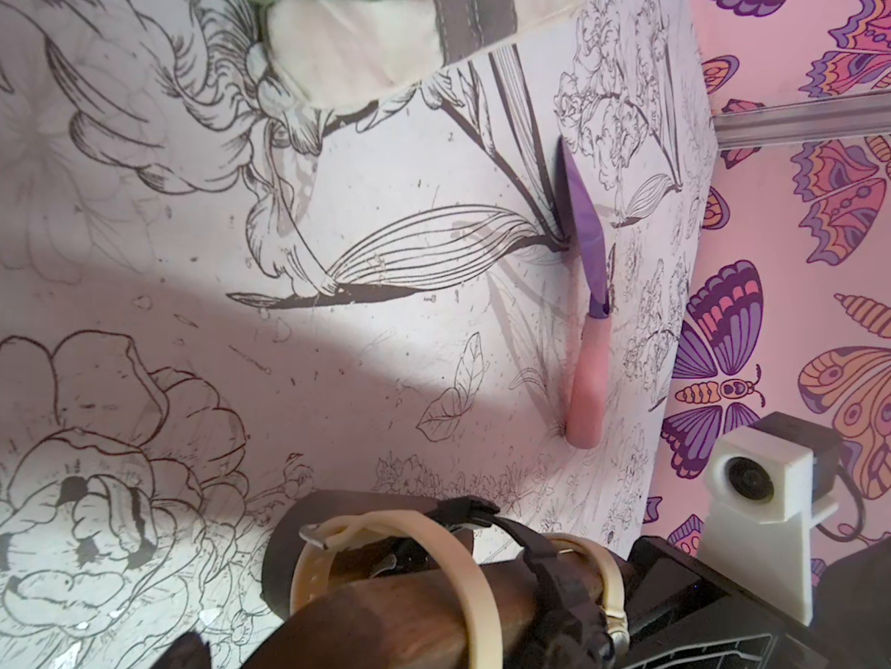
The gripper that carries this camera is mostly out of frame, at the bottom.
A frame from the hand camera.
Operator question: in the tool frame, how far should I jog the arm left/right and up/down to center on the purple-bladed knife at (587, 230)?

Shift 131 mm right and 28 mm up.

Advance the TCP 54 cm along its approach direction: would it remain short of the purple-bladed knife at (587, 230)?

No

